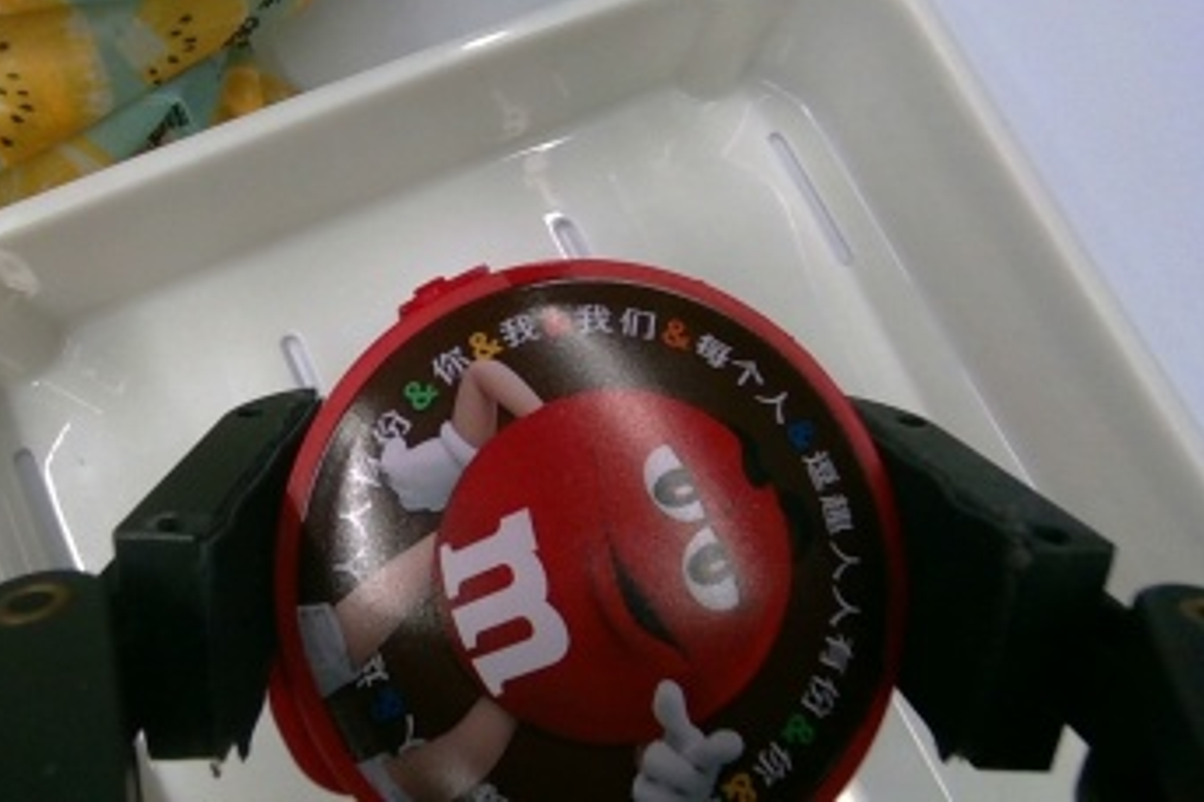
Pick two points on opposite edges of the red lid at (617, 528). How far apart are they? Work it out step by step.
Actual span ≈ 5.9 cm
Edge pixels: (285, 528), (894, 528)
Span in pixels = 894 - 285 = 609 px
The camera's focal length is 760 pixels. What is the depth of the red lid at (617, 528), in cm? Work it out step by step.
Depth = focal length × actual span / span in pixels = 760 × 5.9 / 609 = 7.4 cm
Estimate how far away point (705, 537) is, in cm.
7.1
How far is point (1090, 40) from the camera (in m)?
0.195
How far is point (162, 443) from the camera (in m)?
0.152
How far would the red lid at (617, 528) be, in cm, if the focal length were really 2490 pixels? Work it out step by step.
Depth = focal length × actual span / span in pixels = 2490 × 5.9 / 609 = 24.1 cm
